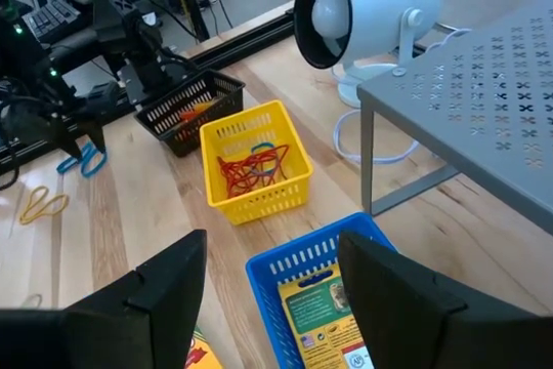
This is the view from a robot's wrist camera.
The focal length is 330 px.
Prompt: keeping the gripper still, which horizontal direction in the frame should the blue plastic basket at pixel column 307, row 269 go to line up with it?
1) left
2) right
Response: 1)

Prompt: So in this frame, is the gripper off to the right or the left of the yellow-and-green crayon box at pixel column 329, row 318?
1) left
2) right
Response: 1)

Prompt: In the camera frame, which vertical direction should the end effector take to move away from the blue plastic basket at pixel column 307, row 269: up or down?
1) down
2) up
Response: 2)

